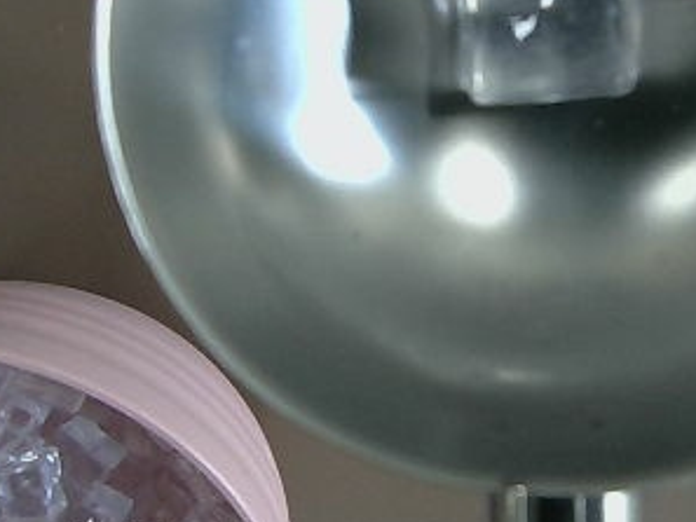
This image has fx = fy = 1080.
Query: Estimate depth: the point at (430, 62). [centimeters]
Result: 10.7
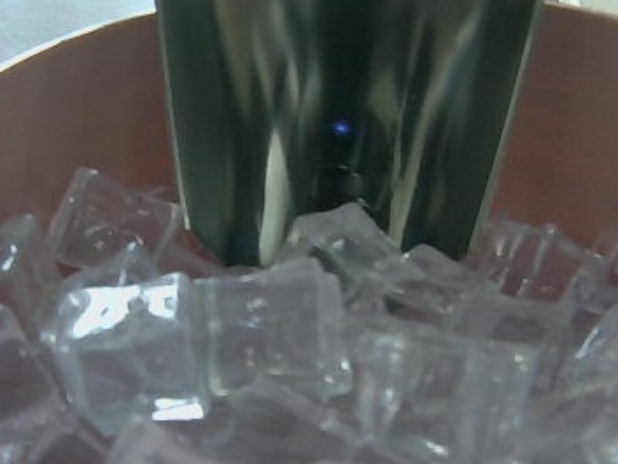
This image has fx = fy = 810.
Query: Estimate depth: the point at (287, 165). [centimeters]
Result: 20.3
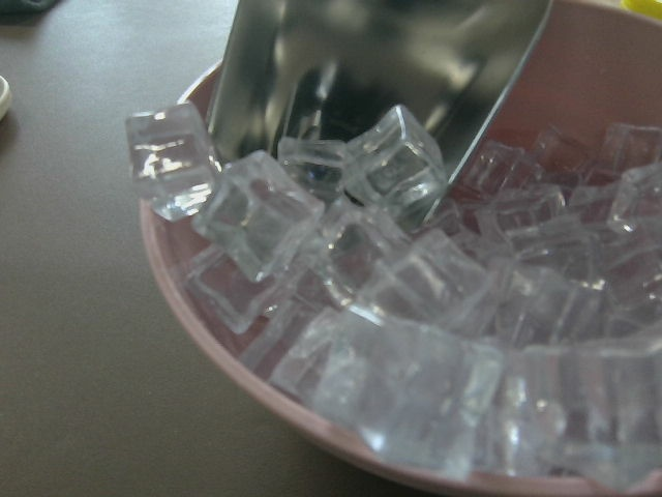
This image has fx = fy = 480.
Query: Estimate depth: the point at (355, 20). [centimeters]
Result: 19.3
